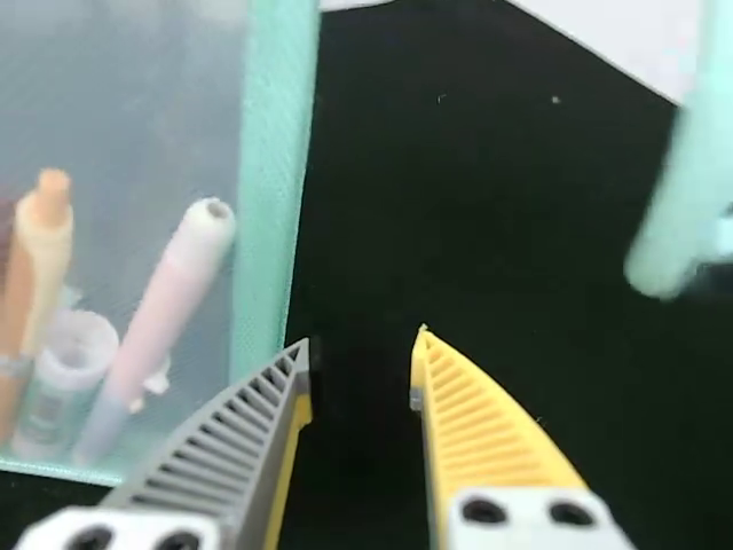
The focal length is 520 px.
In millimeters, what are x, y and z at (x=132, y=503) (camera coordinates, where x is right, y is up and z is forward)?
(-35, -37, 83)

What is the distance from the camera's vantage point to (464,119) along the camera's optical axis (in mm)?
384

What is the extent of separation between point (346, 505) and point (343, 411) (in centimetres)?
4.0

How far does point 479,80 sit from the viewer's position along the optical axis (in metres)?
0.41

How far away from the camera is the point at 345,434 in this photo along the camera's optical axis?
0.23m

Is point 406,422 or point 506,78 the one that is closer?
point 406,422

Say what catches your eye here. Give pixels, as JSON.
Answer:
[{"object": "pink pen", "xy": [162, 322]}, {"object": "orange pen", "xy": [34, 258]}]

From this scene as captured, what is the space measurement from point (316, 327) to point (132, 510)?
0.19 m

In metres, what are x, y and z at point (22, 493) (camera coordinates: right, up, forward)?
(-0.129, -0.087, 0.201)

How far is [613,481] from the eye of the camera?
0.25 metres

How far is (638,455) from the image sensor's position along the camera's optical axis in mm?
259

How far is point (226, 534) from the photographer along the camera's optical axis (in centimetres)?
7.6

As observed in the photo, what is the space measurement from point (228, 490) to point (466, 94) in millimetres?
368

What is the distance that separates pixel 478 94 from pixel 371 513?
1.017 feet

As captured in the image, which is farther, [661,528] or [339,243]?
[339,243]

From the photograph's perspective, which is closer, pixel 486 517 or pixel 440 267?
pixel 486 517

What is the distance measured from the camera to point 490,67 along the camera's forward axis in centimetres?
41.8

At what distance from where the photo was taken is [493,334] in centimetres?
28.7
